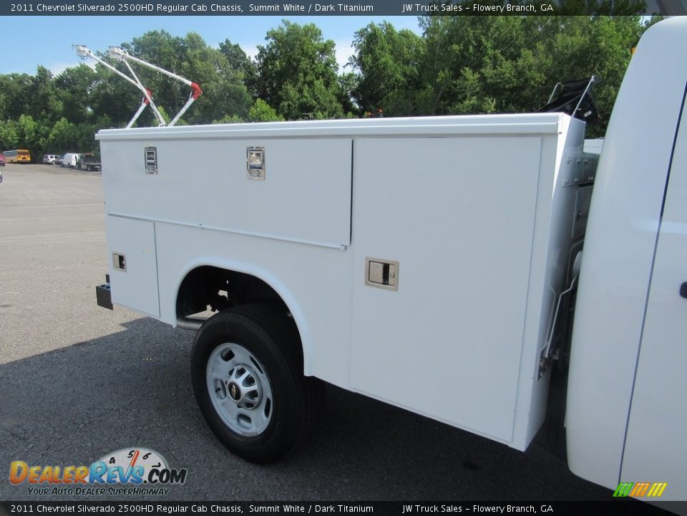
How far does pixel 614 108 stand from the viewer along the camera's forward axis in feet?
5.89

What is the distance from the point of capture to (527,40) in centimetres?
3744

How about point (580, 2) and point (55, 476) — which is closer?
point (55, 476)

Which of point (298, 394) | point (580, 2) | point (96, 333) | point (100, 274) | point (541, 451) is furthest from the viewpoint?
point (580, 2)

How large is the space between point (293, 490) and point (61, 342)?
3298 mm

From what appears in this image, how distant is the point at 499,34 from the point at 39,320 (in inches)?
1521

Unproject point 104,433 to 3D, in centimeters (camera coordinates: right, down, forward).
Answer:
(-158, 116, 333)

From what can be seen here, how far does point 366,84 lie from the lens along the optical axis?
48000mm

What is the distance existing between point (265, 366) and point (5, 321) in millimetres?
4289

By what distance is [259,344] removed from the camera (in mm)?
2754

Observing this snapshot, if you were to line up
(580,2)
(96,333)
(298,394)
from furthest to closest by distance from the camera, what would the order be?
(580,2) > (96,333) > (298,394)

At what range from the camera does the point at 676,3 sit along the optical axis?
7.19ft

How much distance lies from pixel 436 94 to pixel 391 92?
6.01 metres

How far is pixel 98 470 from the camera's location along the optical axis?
2984mm

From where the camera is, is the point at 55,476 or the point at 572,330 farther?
the point at 55,476

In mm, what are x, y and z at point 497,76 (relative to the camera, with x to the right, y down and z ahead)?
(10511, -12365, 34500)

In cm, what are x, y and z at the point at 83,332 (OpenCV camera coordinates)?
(-268, 77, 521)

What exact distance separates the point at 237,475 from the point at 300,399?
0.67 m

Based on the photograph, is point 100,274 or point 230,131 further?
point 100,274

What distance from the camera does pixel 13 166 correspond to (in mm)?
58875

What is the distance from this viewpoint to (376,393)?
2.39 m

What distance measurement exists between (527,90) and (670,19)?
1418 inches

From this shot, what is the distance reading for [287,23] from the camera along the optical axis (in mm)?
54688
